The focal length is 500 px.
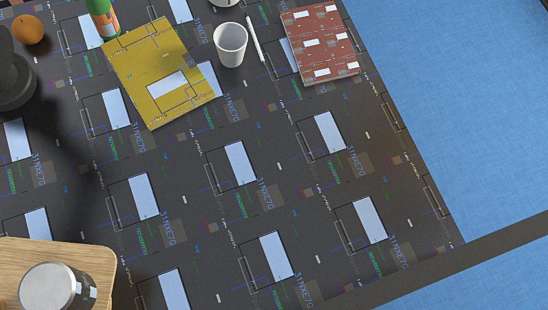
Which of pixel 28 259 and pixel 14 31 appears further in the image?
pixel 14 31

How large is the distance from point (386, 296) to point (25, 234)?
0.779 m

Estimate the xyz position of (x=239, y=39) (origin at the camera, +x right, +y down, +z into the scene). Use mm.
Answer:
(-75, -250, 1079)

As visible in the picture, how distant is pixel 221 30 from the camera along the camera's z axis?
3.454 ft

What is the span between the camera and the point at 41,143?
3.323 ft

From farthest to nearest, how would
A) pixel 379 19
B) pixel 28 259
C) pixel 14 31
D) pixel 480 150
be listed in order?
pixel 379 19
pixel 480 150
pixel 14 31
pixel 28 259

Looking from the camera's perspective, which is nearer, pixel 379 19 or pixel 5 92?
pixel 5 92

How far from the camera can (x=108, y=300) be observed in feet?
2.458

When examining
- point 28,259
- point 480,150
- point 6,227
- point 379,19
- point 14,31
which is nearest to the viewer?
point 28,259

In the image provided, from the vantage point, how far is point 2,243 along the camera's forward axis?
30.24 inches

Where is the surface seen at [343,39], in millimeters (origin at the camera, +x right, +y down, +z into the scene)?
(157, -262, 1124)

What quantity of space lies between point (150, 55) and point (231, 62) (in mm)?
176

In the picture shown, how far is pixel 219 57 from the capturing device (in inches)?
43.05

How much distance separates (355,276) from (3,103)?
77.8cm

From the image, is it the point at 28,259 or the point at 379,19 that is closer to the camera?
the point at 28,259

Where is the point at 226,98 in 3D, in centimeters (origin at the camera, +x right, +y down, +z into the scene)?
(-10.2, -12.2, 107.4)

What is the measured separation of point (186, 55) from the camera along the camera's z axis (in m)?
1.090

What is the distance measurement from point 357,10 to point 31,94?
50.77 inches

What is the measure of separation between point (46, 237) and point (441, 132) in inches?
52.75

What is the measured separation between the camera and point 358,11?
1.927 m

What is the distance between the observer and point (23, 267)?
0.758 meters

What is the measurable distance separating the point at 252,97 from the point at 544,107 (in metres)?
1.287

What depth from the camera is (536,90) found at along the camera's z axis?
1.857 metres
